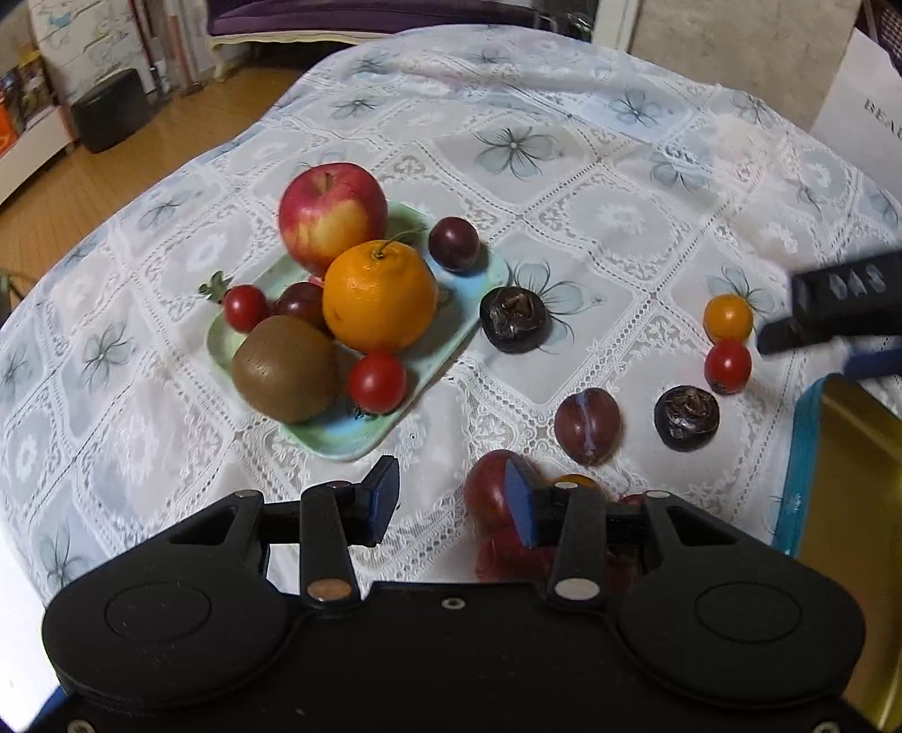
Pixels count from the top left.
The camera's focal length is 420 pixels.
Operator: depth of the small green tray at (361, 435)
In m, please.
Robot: 0.234 m
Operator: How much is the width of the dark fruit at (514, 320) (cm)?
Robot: 4.4 cm
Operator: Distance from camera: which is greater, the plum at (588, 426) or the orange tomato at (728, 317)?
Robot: the orange tomato
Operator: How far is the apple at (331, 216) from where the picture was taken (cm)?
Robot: 23.8 cm
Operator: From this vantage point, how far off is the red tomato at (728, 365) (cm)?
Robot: 23.3 cm
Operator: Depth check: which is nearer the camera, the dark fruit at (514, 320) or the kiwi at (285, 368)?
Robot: the kiwi
